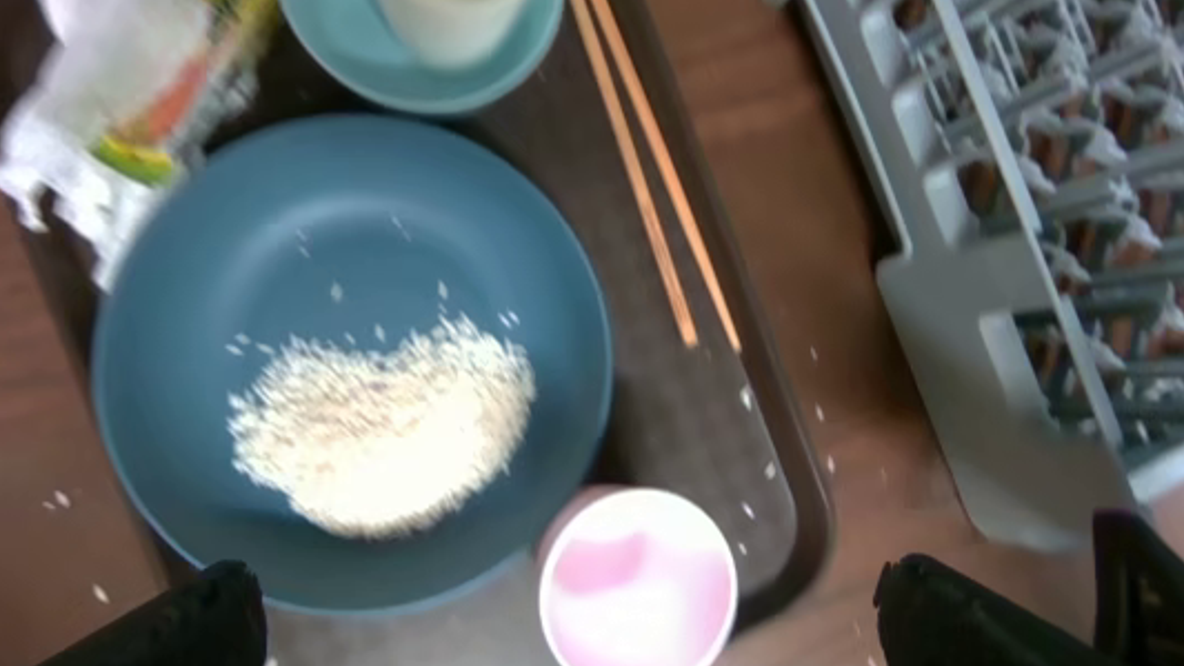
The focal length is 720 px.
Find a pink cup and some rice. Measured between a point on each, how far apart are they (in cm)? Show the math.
Pink cup: pixel (638, 591), depth ≈ 30.1 cm
Rice: pixel (376, 431), depth ≈ 32.8 cm
Gap across the image ≈ 13.3 cm
Depth gap = 32.8 - 30.1 = 2.7 cm
Distance = √(gap across the image² + depth gap²) = √(13.3² + 2.7²) = 13.6 cm
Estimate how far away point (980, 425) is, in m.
0.36
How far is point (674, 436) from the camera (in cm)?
36.2
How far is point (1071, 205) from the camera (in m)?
0.40
